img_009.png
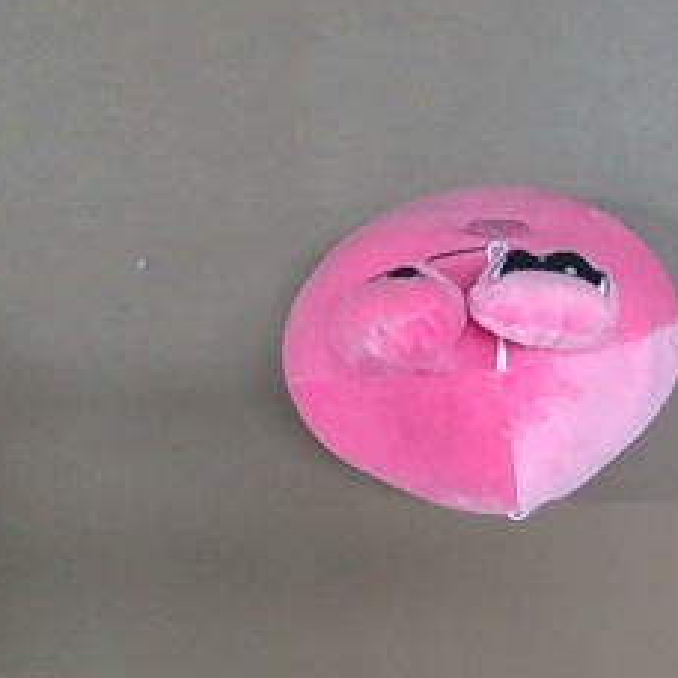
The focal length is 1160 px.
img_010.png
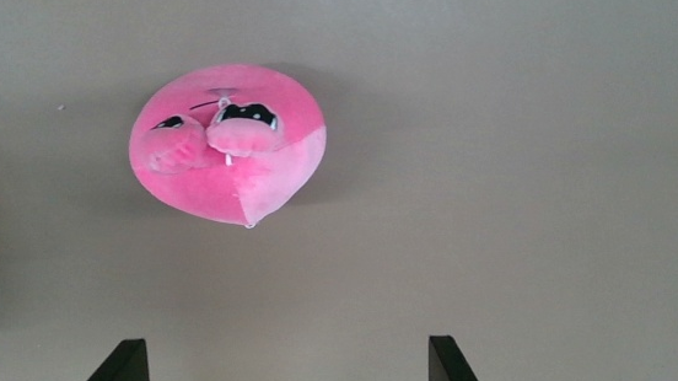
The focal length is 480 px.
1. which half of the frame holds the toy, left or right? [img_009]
right
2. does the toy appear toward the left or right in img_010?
left
